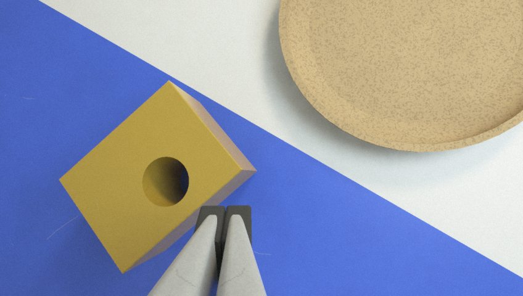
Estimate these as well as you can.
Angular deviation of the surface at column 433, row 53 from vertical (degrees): 90
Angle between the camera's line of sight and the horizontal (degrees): 80
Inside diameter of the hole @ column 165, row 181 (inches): 1
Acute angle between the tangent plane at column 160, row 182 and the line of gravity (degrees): 0
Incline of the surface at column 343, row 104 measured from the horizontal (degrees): 21
